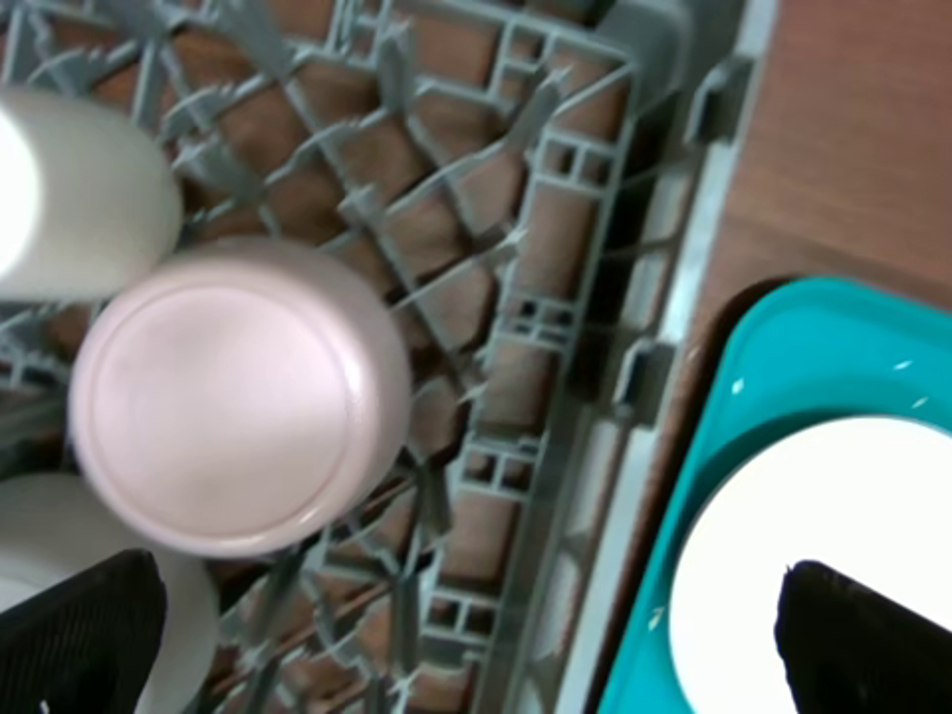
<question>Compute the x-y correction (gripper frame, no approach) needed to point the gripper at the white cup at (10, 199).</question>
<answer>left 11.9 centimetres, up 3.6 centimetres</answer>
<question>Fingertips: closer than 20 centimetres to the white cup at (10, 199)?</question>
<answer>yep</answer>
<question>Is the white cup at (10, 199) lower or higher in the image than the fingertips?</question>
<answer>higher</answer>
